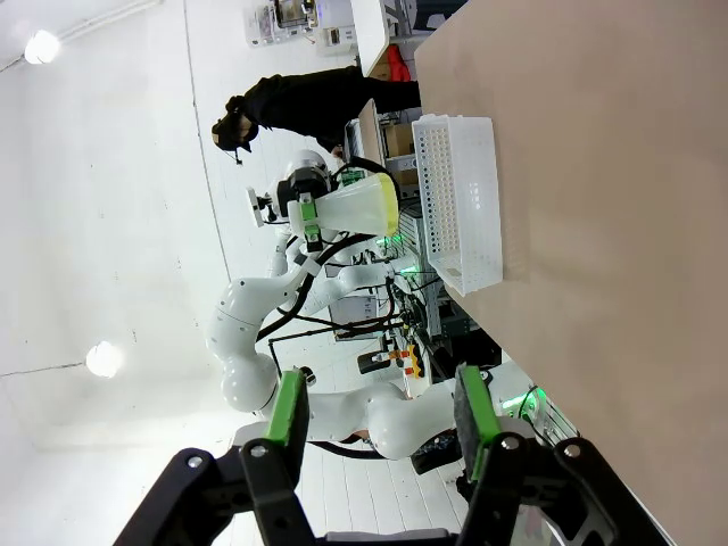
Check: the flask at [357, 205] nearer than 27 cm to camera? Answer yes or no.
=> No
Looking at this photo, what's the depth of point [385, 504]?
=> About 299.6 cm
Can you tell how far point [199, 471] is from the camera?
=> About 9.0 cm
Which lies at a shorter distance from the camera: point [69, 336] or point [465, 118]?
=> Point [465, 118]
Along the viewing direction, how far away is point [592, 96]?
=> About 33.7 cm
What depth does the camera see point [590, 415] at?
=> About 44.0 cm
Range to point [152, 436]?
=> About 372.1 cm
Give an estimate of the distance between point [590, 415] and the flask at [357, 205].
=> About 46.4 cm
